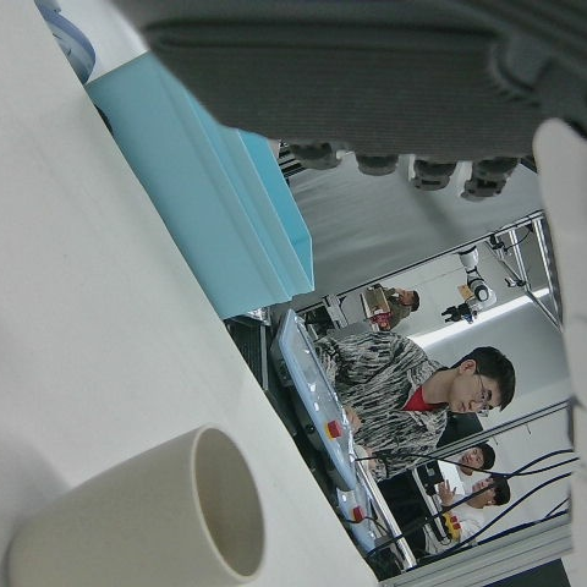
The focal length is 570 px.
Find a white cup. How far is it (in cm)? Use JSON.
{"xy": [173, 519], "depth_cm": 20.8}
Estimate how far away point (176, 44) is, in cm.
7.7
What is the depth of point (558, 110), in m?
0.078
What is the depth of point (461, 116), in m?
0.087
